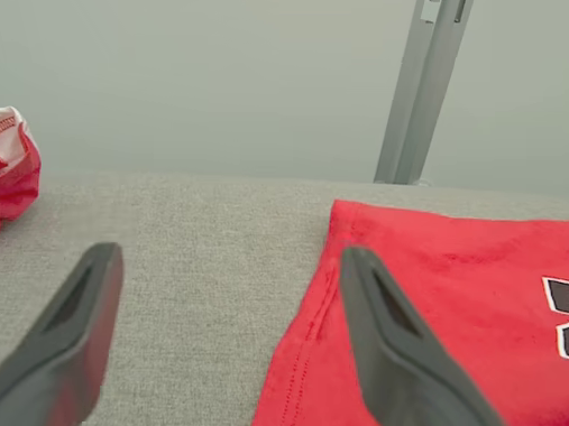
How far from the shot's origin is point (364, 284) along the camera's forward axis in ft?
0.326

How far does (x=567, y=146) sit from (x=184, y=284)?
28.86 inches

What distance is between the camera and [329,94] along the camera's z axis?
0.761 metres

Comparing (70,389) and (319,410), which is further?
(319,410)

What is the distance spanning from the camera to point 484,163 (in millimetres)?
856

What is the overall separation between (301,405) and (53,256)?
0.179 meters

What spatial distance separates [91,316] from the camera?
82 mm

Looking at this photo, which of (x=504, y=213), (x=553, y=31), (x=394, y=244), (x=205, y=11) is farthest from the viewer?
(x=553, y=31)

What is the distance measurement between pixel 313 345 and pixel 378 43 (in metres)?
0.556

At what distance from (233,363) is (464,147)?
66.1 centimetres

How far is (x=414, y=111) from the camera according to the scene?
79.9cm

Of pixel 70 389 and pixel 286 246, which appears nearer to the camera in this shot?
pixel 70 389

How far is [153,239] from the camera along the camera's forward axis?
35.3cm

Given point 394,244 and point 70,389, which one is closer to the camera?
point 70,389

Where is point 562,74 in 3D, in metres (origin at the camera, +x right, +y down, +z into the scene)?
(0.378, -0.190, 0.808)

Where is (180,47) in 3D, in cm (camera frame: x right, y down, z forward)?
(-13.4, -21.3, 69.7)

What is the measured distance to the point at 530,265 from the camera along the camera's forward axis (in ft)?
1.252

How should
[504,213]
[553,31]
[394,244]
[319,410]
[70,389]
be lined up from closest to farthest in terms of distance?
[70,389], [319,410], [394,244], [504,213], [553,31]

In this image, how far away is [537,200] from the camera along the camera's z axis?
0.523 metres

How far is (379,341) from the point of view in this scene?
87mm

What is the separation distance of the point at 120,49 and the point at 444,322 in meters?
0.548

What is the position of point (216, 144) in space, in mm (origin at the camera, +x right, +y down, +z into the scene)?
(-97, -97, 766)

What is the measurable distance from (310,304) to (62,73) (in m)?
0.538
